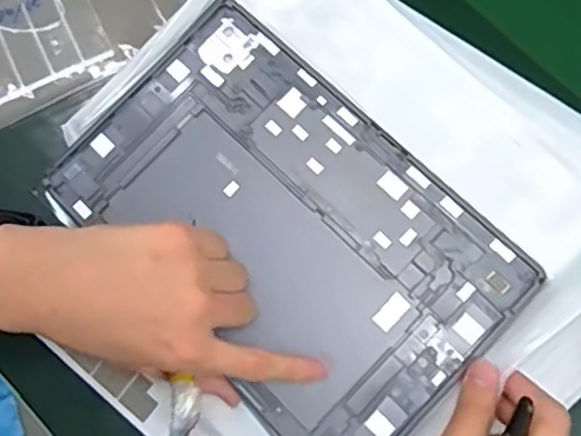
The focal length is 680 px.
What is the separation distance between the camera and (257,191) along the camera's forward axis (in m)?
0.412

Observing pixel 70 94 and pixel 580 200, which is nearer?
pixel 580 200

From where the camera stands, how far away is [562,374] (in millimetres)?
417

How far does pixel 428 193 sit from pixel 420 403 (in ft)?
0.384

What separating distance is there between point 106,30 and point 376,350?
0.270 m

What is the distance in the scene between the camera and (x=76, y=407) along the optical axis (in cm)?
42.1

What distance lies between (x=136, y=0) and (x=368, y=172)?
203 mm

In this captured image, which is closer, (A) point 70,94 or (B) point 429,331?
(B) point 429,331

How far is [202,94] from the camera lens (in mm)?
418

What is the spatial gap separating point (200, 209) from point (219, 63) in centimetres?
9.4

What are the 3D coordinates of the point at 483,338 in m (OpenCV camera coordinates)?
(0.107, 0.066, 0.394)

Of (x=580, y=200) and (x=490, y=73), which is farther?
(x=490, y=73)

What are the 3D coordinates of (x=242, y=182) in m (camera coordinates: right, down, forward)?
(-0.030, -0.022, 0.413)

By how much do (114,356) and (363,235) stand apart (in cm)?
15.6

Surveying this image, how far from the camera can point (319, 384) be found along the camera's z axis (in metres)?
0.397

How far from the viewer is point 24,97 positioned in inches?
17.43

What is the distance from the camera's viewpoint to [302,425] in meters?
0.391

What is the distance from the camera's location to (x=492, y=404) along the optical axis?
1.195 ft

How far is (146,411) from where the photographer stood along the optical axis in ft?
1.376

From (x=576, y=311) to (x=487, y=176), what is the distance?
91mm

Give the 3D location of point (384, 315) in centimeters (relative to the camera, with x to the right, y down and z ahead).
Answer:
(5.3, 5.5, 40.0)
